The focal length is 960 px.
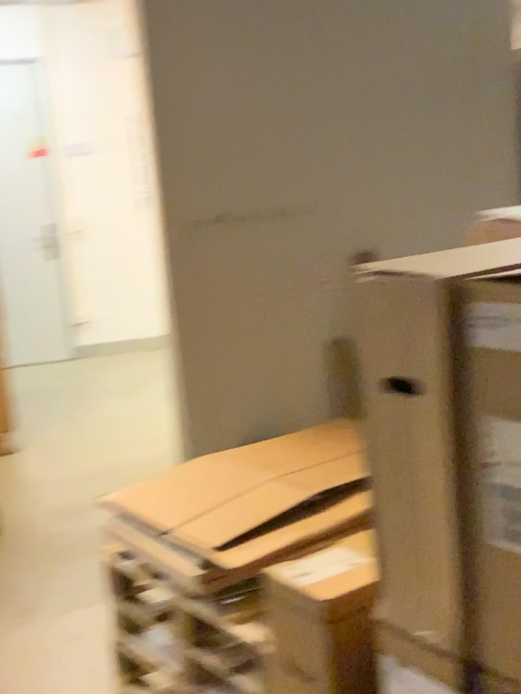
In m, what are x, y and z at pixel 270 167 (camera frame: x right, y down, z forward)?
(0.04, -0.63, 3.44)

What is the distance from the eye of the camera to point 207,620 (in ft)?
8.17

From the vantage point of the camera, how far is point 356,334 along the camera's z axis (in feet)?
11.5

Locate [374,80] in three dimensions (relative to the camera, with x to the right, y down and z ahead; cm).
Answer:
(41, -95, 349)

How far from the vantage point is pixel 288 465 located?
271 cm

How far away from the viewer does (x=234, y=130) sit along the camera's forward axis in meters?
3.39

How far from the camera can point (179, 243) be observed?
3.38 metres

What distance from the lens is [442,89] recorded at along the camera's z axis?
354 centimetres

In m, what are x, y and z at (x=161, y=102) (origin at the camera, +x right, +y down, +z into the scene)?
(-0.33, -0.82, 3.29)

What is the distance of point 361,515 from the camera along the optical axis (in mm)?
2413

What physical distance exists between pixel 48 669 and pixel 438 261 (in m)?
2.12

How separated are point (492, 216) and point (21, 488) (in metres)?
3.32

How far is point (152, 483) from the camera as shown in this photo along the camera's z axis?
8.84ft

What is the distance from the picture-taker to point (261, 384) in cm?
348
